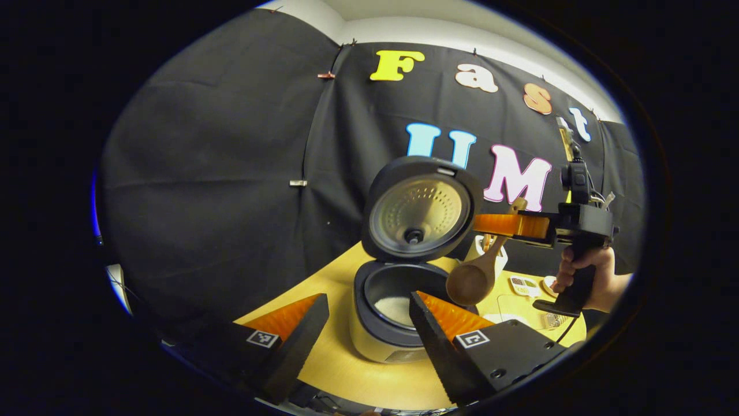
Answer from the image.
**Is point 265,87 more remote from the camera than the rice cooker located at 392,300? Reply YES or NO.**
YES

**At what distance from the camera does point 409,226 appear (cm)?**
37.4 cm

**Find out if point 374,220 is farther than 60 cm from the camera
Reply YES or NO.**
NO

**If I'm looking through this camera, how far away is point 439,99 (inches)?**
27.4 in

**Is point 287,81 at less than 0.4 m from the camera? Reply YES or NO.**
NO

